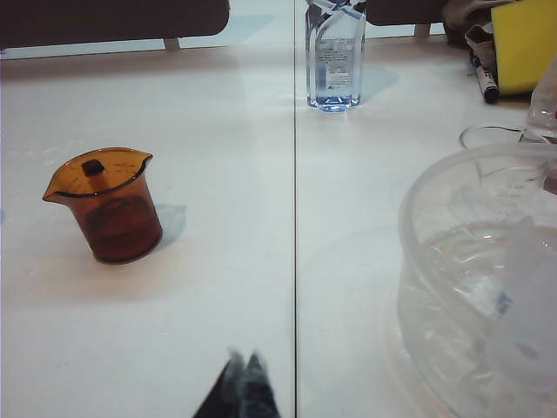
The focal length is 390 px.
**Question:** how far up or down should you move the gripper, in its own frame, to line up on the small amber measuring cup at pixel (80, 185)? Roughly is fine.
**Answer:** down 2 in

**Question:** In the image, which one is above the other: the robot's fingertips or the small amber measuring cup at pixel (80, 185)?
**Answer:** the small amber measuring cup at pixel (80, 185)

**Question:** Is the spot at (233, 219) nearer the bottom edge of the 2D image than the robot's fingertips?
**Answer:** no

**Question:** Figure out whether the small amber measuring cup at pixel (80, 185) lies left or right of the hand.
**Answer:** left

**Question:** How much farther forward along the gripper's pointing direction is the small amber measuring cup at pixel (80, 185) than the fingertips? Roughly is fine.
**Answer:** 7 in

